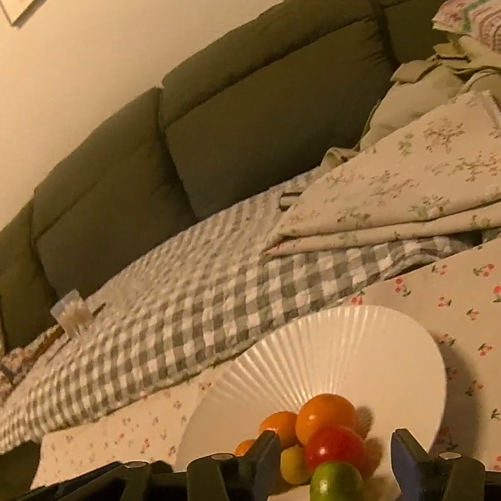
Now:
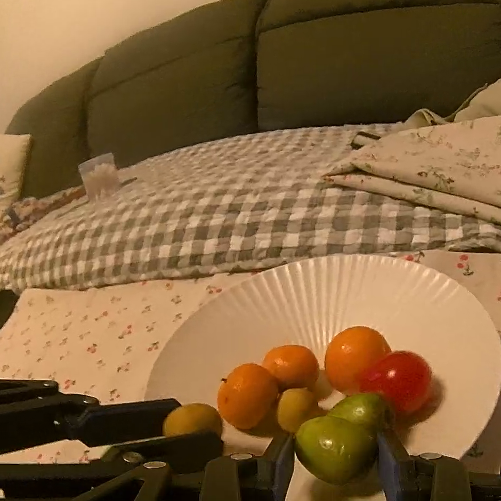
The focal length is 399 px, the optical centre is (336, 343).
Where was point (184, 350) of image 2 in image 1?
[195, 446]
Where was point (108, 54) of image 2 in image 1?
[37, 192]
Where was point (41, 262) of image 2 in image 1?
[50, 407]
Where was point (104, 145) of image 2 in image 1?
[64, 280]
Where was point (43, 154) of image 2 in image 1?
[12, 305]
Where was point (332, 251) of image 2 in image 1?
[289, 317]
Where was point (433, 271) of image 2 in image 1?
[372, 307]
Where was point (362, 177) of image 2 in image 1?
[292, 242]
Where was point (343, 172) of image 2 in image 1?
[275, 243]
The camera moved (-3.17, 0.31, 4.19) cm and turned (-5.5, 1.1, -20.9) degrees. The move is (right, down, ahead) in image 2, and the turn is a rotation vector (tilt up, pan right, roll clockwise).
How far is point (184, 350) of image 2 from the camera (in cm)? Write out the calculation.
In image 1: (195, 446)
Lens distortion: too large to triangulate
Depth by eye: about 26.1 cm
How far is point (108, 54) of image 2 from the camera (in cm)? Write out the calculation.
In image 1: (37, 192)
Lens distortion: too large to triangulate
Depth by eye: about 87.3 cm
